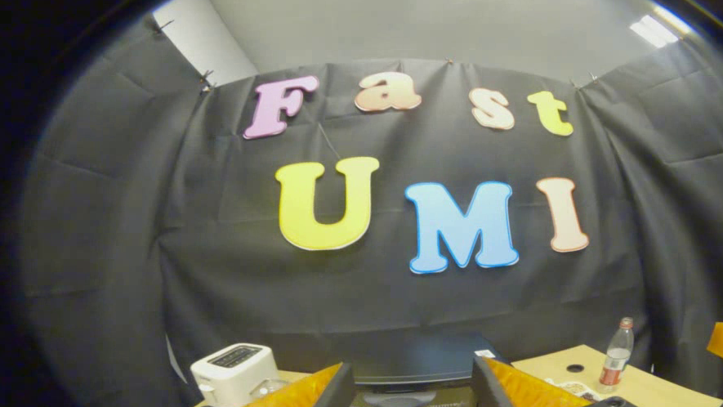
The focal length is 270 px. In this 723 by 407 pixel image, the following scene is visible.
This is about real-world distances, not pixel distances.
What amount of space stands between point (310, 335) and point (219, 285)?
0.375 meters

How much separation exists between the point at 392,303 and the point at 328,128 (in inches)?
29.81

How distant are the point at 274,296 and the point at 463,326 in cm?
61.6

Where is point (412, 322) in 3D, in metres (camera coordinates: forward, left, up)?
(0.701, -0.146, -0.406)

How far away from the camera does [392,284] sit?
748 millimetres

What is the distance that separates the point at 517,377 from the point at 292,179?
35.30 inches

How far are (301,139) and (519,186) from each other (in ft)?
2.740

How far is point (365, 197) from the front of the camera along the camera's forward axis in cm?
84.8

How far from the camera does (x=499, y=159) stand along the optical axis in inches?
34.34

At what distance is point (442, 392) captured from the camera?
1.000ft

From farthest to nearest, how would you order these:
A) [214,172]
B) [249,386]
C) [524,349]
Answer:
1. [214,172]
2. [524,349]
3. [249,386]

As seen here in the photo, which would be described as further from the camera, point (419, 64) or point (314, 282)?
point (419, 64)

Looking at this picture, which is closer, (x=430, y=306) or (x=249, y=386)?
(x=249, y=386)

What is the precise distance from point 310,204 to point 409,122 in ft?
1.681

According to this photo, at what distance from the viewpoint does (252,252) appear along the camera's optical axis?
81.1 centimetres

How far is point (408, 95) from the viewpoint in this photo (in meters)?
1.021

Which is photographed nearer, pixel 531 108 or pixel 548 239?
pixel 548 239

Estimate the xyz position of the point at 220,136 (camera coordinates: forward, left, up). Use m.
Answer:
(1.015, 0.631, 0.362)

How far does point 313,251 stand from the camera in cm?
80.1

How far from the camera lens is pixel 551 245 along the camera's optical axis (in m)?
0.719

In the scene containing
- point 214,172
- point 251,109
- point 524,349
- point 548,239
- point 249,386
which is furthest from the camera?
point 251,109

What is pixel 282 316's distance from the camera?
742mm

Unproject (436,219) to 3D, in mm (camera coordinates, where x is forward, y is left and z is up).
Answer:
(807, -239, -55)
